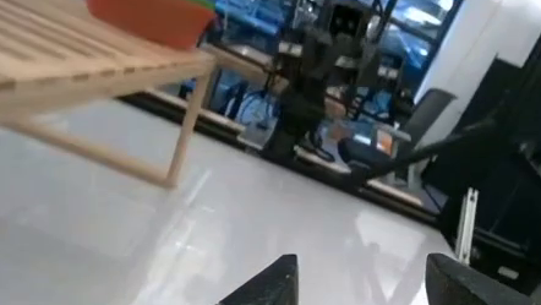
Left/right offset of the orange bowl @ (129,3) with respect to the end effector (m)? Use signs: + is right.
-0.188

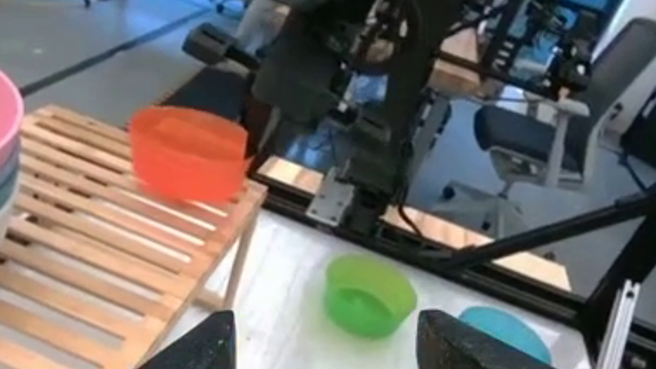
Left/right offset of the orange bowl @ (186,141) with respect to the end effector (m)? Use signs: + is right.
-0.096

